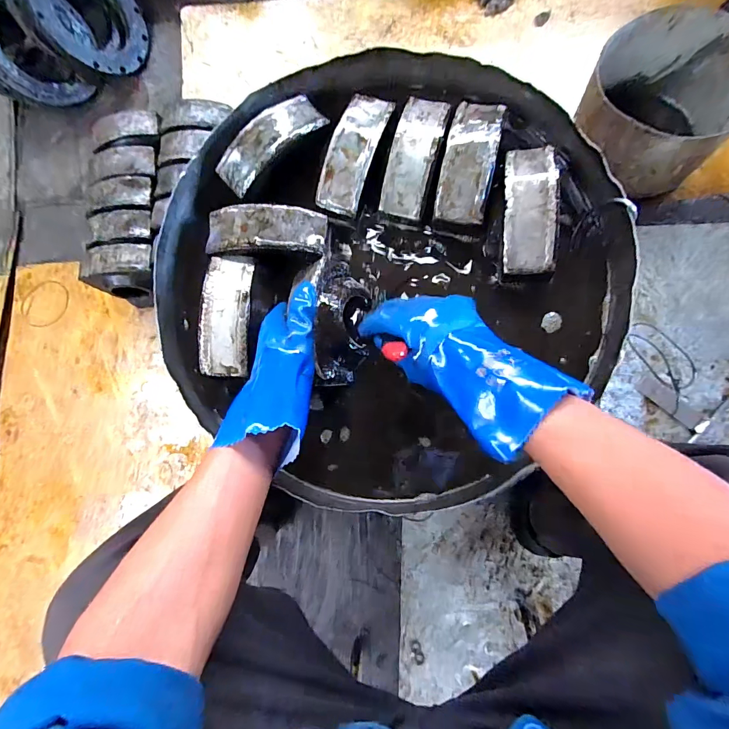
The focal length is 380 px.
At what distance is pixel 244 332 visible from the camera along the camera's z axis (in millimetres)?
472

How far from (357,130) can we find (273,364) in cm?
32.1

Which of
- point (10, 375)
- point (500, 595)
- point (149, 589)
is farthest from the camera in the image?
point (10, 375)

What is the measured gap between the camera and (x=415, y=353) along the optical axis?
372mm

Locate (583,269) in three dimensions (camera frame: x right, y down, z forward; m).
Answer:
(0.278, -0.120, 0.488)

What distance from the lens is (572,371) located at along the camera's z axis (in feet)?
1.533

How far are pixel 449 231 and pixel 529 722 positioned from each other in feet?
1.681

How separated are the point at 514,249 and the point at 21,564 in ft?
3.908

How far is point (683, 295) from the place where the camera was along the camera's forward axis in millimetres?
785

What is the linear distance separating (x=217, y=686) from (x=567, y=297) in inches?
21.72

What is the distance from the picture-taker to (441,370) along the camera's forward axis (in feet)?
1.175

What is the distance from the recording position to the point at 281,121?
1.640 ft

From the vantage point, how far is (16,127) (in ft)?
3.335

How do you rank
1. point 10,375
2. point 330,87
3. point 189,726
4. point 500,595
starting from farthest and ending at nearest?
point 10,375 → point 500,595 → point 330,87 → point 189,726

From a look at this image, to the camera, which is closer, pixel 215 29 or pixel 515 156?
pixel 515 156

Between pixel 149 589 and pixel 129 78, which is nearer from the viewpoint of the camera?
pixel 149 589

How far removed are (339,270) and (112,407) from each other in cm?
74.0

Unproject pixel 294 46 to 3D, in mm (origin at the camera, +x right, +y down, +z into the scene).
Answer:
(-178, -802, 972)

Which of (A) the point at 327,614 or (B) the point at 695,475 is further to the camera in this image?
(A) the point at 327,614

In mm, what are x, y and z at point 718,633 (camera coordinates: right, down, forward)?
(191, 145, 208)

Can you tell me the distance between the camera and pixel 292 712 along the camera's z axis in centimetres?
35.9

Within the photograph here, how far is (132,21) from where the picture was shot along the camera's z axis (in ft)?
3.218

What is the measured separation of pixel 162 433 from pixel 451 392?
2.585 feet
